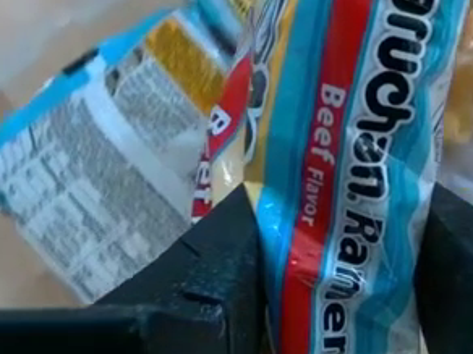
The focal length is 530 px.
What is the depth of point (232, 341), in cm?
6.4
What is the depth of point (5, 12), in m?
0.21
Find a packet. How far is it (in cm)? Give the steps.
Pixel: (83, 167)
Edge pixels: (24, 236), (227, 62)
Span in the image = √((227 − 24)² + (236 − 62)²) = 267 px
Real span ≈ 9.2 cm
Depth = focal length × real span / span in the image = 530 × 9.2 / 267 = 18.3 cm
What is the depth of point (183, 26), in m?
0.18
